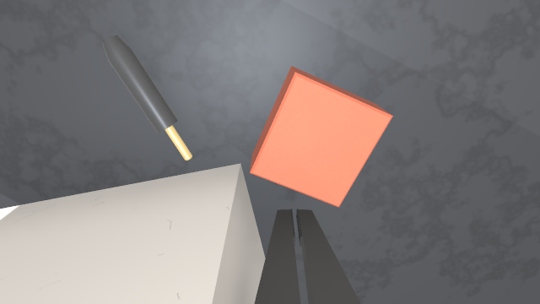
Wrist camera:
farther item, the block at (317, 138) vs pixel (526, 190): pixel (526, 190)
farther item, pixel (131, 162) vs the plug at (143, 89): pixel (131, 162)
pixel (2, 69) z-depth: 13.5 cm
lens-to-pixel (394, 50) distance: 13.3 cm
